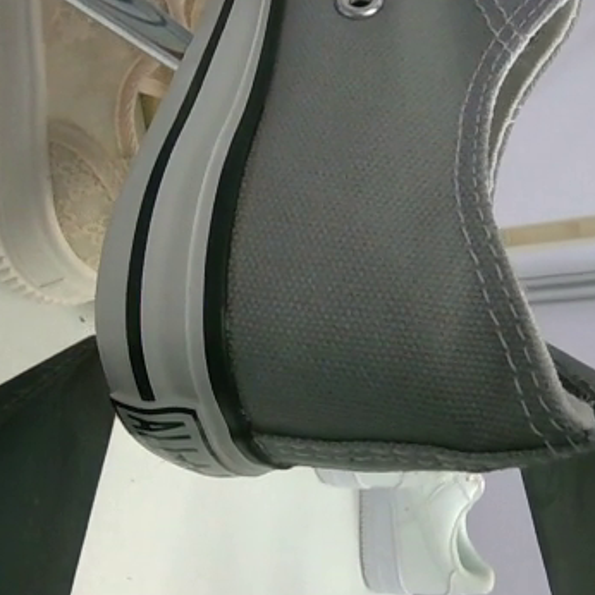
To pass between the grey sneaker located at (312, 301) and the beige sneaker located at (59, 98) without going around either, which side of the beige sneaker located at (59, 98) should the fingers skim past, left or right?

right

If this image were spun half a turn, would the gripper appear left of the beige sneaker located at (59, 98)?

yes

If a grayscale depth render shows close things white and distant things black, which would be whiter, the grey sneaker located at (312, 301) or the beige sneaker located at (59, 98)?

the grey sneaker

